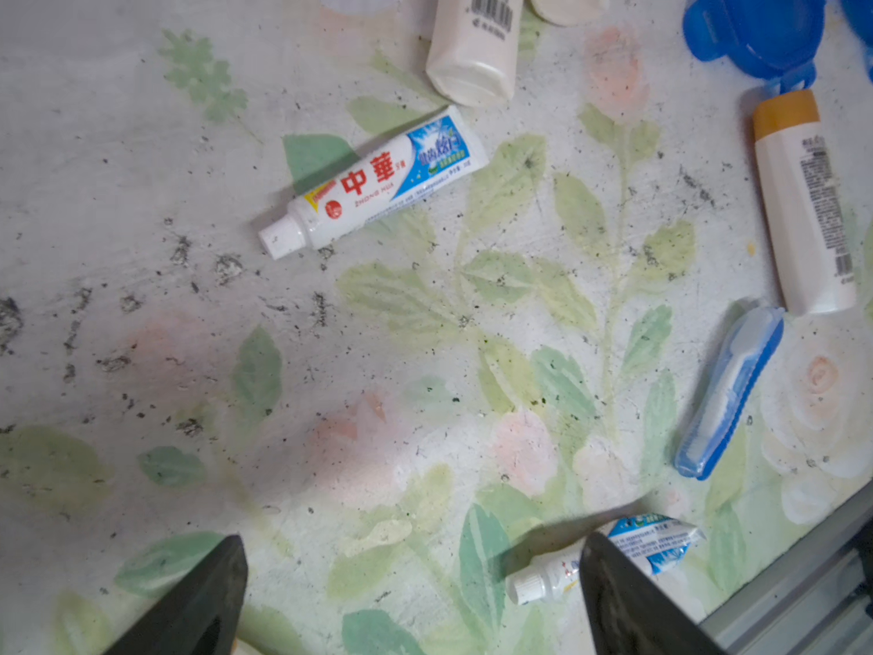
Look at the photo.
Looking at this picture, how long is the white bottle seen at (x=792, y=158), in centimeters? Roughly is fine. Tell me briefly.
I'd say 12 centimetres.

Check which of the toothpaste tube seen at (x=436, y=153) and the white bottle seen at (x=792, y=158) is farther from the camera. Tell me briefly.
Farther: the white bottle

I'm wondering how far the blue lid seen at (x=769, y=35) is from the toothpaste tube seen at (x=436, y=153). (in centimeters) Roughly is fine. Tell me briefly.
Around 23 centimetres.

